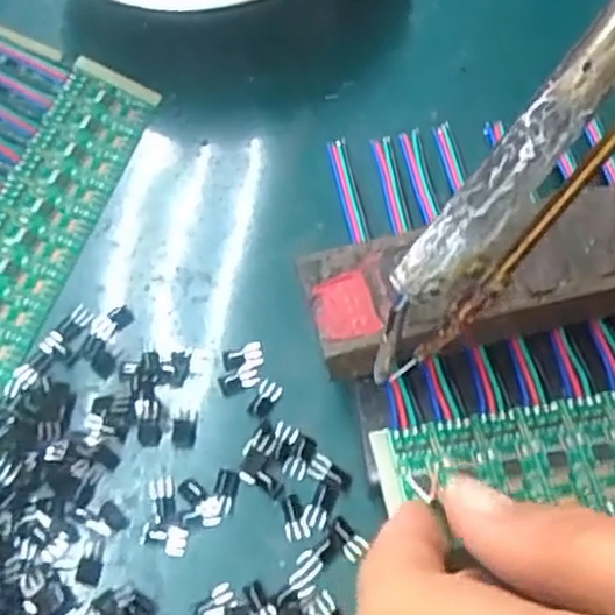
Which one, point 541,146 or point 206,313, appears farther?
point 206,313

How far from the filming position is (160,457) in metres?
0.240

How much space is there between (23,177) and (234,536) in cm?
13.4

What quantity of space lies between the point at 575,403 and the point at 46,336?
0.515ft

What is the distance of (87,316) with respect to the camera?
0.256 meters

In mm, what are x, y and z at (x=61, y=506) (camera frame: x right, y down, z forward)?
(-70, 56, 232)

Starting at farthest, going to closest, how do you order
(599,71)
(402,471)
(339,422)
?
(339,422)
(402,471)
(599,71)

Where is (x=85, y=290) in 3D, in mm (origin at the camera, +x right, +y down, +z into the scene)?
(-72, -5, 260)

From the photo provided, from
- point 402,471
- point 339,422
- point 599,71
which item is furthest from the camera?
point 339,422

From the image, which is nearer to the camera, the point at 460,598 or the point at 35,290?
the point at 460,598

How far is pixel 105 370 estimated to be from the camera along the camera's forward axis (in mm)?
250

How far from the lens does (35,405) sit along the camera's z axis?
9.41 inches

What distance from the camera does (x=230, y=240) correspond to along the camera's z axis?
0.872ft

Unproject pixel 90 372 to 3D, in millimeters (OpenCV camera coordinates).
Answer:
(-67, 20, 248)

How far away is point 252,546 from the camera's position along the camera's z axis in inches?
9.01

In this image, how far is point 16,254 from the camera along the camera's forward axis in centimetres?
25.9

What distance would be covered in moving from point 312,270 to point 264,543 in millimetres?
76

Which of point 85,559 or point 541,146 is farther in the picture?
point 85,559

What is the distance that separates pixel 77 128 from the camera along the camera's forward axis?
0.906ft

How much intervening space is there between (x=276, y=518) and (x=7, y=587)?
0.074m

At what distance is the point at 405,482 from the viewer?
21.7cm

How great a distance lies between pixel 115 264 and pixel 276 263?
2.08 inches

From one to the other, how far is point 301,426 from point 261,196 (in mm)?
80
